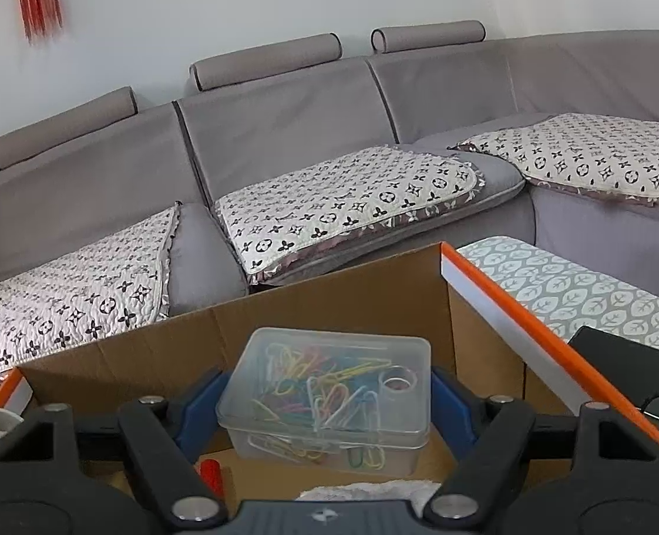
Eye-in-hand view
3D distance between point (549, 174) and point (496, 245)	46.9 centimeters.
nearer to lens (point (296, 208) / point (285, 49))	Point (296, 208).
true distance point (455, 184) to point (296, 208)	28.2 centimeters.
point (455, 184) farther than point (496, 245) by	36.3 centimeters.
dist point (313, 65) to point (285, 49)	9.5 centimeters.
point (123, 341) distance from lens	18.5 centimeters.
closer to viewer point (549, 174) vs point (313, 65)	Point (549, 174).
